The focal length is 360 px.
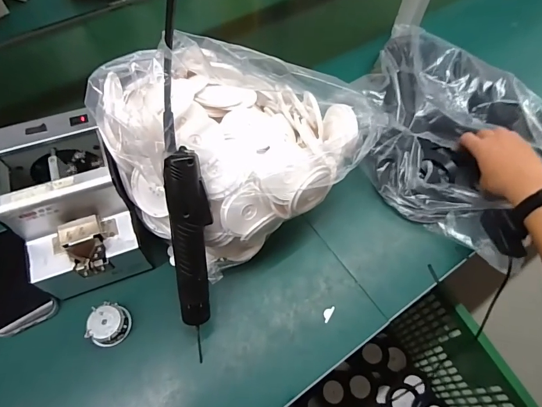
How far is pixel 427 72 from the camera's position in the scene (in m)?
0.656

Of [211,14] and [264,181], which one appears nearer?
[264,181]

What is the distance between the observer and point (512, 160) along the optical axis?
495 mm

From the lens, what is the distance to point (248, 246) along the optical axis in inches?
19.43

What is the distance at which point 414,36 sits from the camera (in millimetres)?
679

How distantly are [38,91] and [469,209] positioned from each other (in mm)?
879

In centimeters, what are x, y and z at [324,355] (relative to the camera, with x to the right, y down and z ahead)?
(6.8, 19.5, 46.7)

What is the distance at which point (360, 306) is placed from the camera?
0.496 metres

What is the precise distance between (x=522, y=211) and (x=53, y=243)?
57.4 cm

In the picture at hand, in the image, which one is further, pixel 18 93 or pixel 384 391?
pixel 384 391

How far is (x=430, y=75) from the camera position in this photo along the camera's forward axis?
653mm

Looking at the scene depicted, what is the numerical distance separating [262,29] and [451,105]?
667mm

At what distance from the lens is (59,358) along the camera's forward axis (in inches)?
17.93

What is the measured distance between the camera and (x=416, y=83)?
0.624 meters

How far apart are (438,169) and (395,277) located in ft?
0.667

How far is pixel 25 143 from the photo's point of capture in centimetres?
43.3

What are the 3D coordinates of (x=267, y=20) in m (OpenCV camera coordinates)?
(-0.011, -0.541, 1.076)

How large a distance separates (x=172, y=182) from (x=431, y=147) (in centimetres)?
44.5

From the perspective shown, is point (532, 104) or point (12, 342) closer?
point (12, 342)

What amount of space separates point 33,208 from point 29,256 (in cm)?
6.6

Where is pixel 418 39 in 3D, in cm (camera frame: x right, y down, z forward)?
(27.3, -30.3, 67.4)

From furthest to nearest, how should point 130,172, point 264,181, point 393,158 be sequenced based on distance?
1. point 393,158
2. point 130,172
3. point 264,181

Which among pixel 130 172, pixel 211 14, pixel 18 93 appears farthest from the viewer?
pixel 211 14
